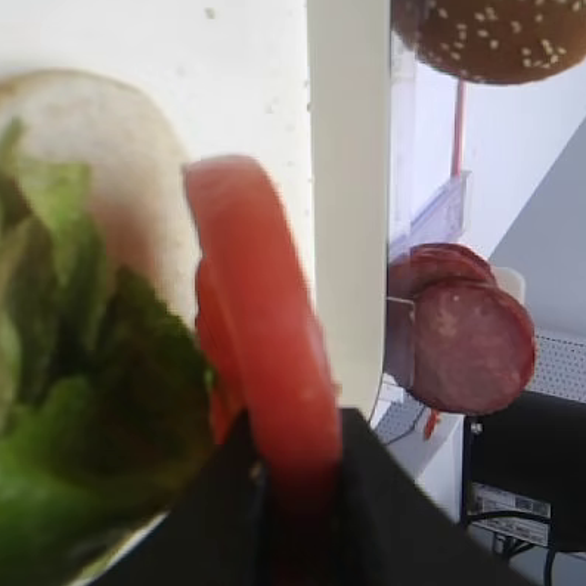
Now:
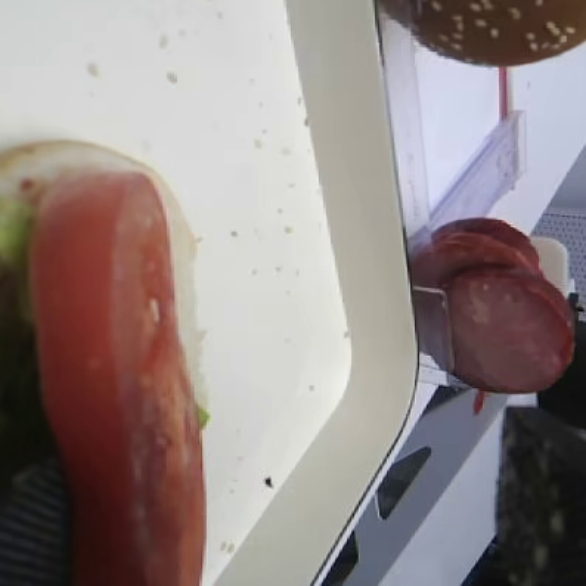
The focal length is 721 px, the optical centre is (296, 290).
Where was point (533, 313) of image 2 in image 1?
[499, 327]
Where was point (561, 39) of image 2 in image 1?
[552, 58]
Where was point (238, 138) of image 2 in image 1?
[253, 98]
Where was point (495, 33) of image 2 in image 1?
[494, 44]
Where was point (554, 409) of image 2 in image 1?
[479, 467]
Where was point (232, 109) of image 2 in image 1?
[252, 68]
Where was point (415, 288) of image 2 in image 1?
[386, 295]
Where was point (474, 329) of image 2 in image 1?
[439, 343]
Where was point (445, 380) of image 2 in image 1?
[401, 397]
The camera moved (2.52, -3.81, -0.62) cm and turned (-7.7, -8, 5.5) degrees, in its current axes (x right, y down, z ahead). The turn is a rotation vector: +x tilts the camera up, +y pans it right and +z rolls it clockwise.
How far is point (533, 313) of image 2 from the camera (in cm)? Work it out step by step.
Same point in image 1: (499, 327)
Lens distortion: small
Corrected for the turn = (499, 327) rotated by (7.7, 8, -5.5) degrees = (612, 204)
Shift in y = 204 − 313 = -109 px
Pixels from centre = 204 − 290 = -86 px
Depth = (focal length × move down − pixels from centre × move ahead) / shift = (721 × (-3.81) − (-86) × (-0.62)) / (-109) = (-2747.01 − 53.32) / (-109) = -2800.33 / (-109) = 25.7 cm
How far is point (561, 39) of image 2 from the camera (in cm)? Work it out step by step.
Same point in image 1: (552, 58)
Lens distortion: small
Corrected for the turn = (552, 58) rotated by (7.7, 8, -5.5) degrees = (660, -106)
Shift in y = -106 − 39 = -145 px
Pixels from centre = -106 − 290 = -396 px
Depth = (focal length × move down − pixels from centre × move ahead) / shift = (721 × (-3.81) − (-396) × (-0.62)) / (-145) = (-2747.01 − 245.52) / (-145) = -2992.53 / (-145) = 20.6 cm
